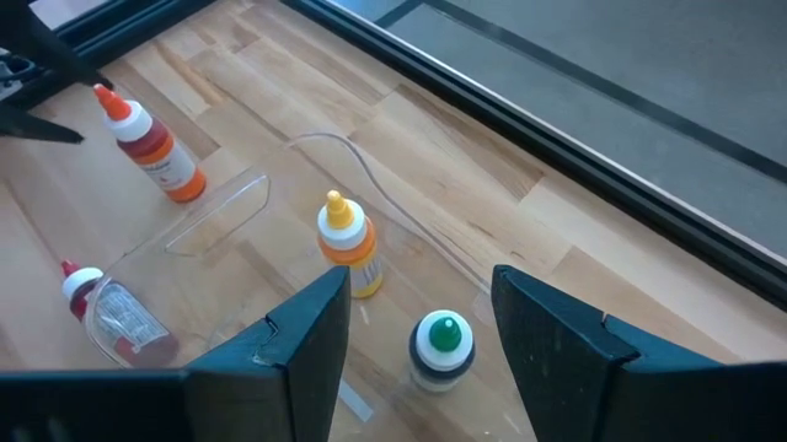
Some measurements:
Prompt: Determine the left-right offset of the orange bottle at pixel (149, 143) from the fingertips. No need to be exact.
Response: left by 19 centimetres

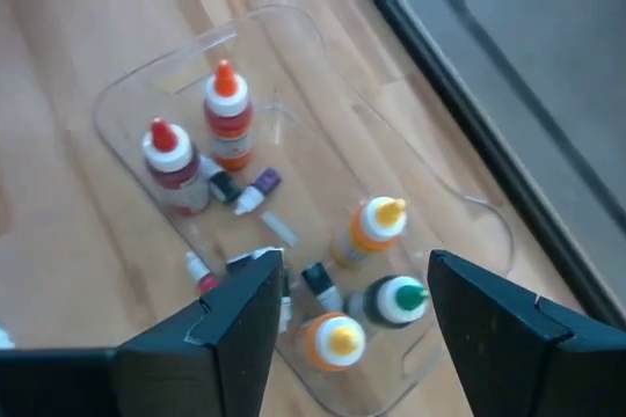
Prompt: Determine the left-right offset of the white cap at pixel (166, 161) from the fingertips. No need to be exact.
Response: left by 11 centimetres

